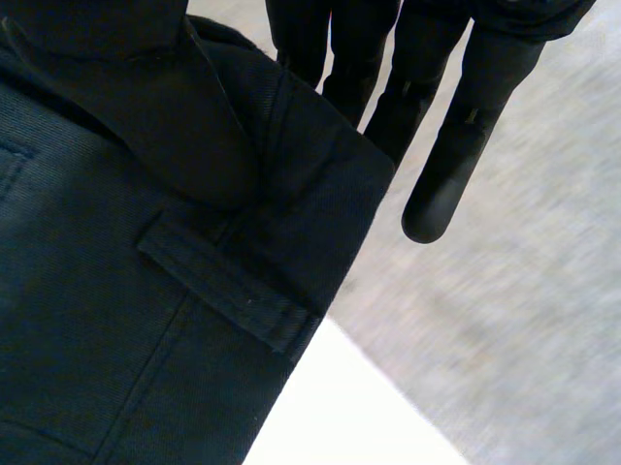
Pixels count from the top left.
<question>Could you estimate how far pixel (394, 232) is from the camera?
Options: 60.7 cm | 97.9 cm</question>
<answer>60.7 cm</answer>
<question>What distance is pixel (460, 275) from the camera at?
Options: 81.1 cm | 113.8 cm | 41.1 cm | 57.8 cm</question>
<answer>57.8 cm</answer>
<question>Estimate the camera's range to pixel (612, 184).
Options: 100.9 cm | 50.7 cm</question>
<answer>50.7 cm</answer>
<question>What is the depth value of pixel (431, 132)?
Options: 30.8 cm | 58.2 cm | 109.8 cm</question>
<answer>58.2 cm</answer>
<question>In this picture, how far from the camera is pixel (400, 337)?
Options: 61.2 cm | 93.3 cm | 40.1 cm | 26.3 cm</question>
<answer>61.2 cm</answer>
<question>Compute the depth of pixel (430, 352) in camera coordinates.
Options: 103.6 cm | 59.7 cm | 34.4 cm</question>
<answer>59.7 cm</answer>
